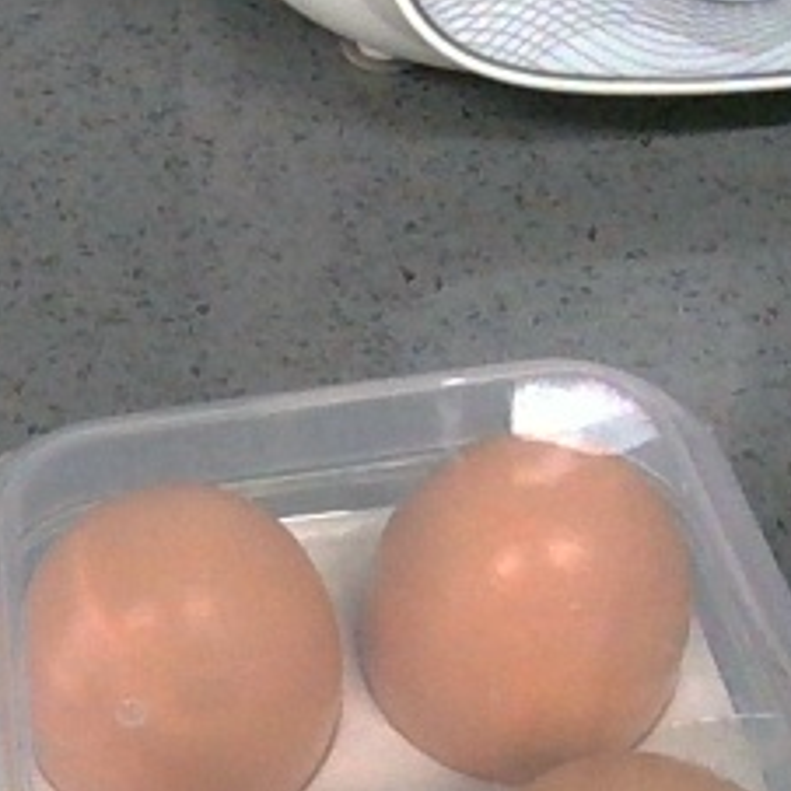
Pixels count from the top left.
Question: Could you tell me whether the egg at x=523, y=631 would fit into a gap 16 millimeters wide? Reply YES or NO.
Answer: NO

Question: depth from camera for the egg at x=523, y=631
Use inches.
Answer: 6.3 inches

